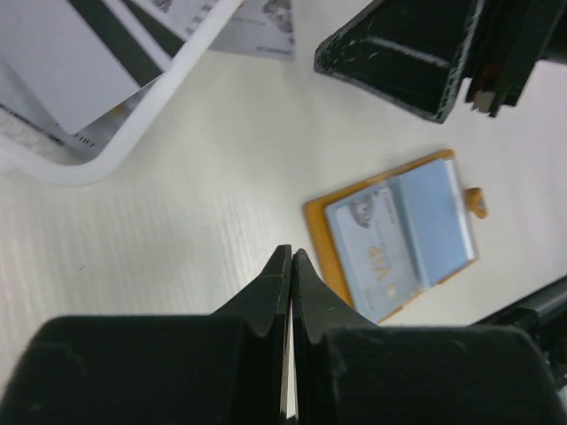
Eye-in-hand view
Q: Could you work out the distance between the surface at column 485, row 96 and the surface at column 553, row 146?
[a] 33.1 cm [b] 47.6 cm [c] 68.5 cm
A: a
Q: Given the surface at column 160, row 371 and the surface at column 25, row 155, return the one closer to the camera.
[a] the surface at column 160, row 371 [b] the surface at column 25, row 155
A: a
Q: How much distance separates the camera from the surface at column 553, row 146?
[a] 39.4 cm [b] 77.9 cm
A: a
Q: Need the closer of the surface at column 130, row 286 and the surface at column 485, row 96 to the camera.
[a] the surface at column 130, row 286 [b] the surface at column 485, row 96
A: b
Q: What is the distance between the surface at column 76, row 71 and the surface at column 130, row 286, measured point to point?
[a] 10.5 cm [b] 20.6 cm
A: a
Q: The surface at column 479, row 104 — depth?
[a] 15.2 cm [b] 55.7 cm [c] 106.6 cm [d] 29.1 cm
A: a
